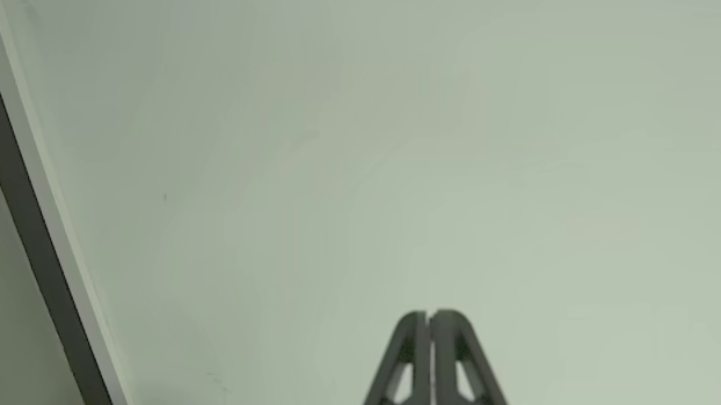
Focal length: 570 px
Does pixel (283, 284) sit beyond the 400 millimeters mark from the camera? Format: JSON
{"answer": true}

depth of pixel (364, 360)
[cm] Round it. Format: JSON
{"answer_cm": 75}

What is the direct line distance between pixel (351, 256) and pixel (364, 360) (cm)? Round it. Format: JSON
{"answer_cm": 16}

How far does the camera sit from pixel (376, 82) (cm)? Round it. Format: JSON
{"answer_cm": 61}

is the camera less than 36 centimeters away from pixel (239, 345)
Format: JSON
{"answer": false}

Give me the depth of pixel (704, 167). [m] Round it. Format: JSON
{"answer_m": 0.59}

